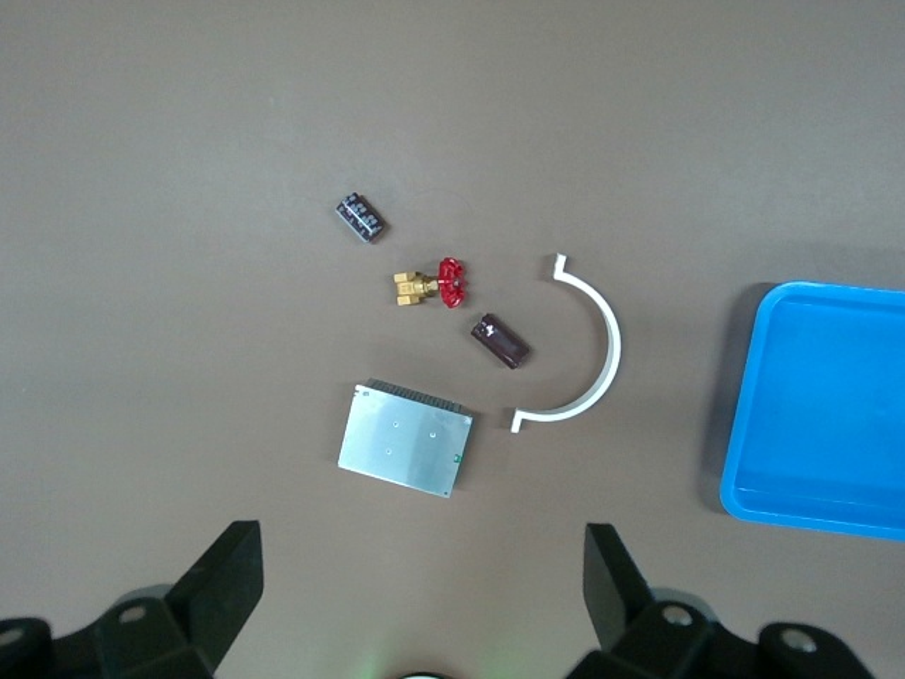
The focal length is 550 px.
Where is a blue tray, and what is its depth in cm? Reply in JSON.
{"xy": [815, 460], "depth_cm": 60.5}
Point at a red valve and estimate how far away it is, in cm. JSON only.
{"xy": [450, 276], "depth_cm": 55.7}
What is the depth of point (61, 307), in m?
0.63
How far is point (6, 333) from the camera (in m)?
0.64
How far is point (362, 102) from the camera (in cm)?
57.1
